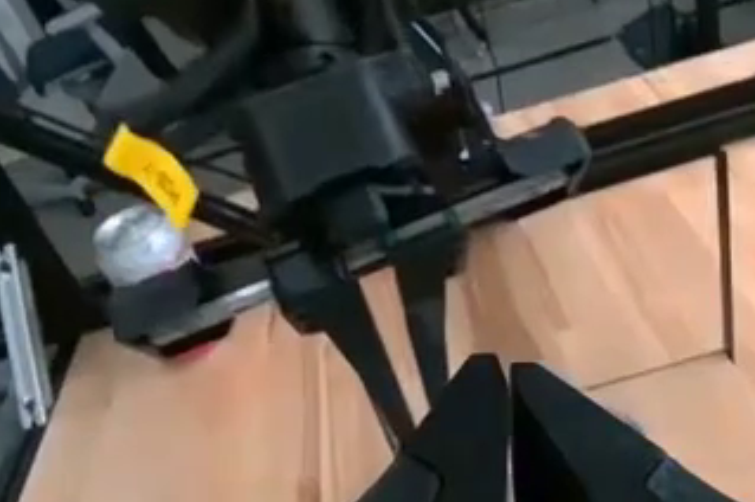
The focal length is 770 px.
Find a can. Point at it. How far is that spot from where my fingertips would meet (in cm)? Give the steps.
Where the fingertips would meet: at (525, 385), depth ~ 10.9 cm
Can: at (143, 247), depth ~ 56.9 cm
Ahead = object depth - fingertip depth = 56.9 - 10.9 = 46.0 cm
Right of the fingertips ~ -23.9 cm
Down from the fingertips ~ -2.4 cm
Straight-line distance = sqrt(ahead**2 + right**2 + down**2) = sqrt(46.0**2 + (-23.9)**2 + (-2.4)**2) = 51.9 cm
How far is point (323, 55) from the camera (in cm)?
28.8
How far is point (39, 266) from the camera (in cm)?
66.2
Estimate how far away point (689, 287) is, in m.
0.559
